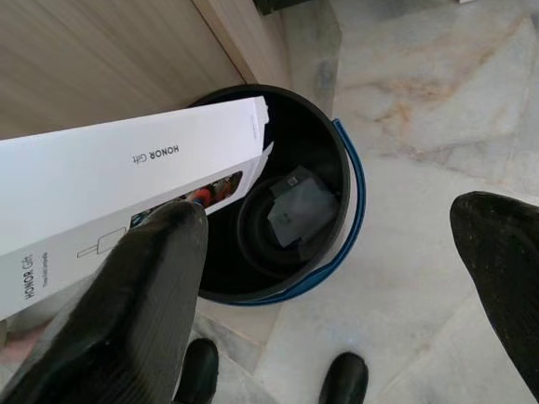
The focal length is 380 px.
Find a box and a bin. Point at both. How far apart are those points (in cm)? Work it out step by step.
Box: at (120, 172), depth ≈ 26.8 cm
Bin: at (346, 168), depth ≈ 45.9 cm
Offset in the image plane ≈ 18.8 cm
Depth offset = 45.9 - 26.8 = 19.1 cm
Distance = sqrt(offset in the image plane^2 + depth offset^2) = sqrt(18.8^2 + 19.1^2) = 26.8 cm
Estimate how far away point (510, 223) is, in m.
0.075
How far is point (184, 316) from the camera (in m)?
0.082
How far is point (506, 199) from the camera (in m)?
0.083
